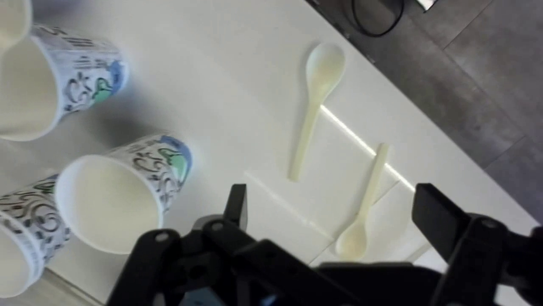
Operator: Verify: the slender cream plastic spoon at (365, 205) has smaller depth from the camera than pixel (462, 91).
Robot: yes
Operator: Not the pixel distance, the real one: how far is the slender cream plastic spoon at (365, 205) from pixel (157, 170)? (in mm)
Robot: Best guess: 221 mm.
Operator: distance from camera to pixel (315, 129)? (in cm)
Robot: It's 32.4 cm away.
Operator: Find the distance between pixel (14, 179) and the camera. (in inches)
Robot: The depth is 15.2 in.
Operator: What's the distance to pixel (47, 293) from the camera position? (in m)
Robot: Looks like 0.442 m.
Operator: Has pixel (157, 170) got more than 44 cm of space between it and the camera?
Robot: no
